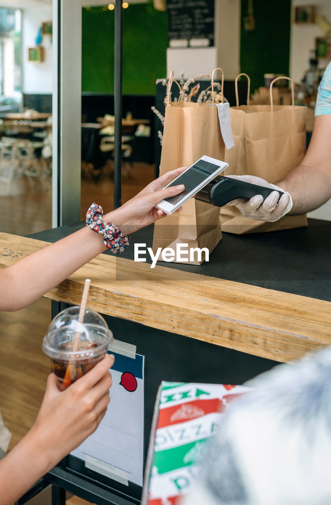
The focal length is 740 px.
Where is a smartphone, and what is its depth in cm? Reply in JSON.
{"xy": [192, 182], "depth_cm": 128.0}
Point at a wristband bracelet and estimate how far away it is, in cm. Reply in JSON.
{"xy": [106, 230], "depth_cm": 128.5}
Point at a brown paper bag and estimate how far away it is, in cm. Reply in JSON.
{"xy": [181, 152], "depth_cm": 144.2}
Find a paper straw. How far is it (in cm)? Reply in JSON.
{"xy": [77, 336], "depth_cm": 99.9}
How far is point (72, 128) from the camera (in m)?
1.902
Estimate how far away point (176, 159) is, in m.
1.441
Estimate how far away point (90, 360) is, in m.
1.001
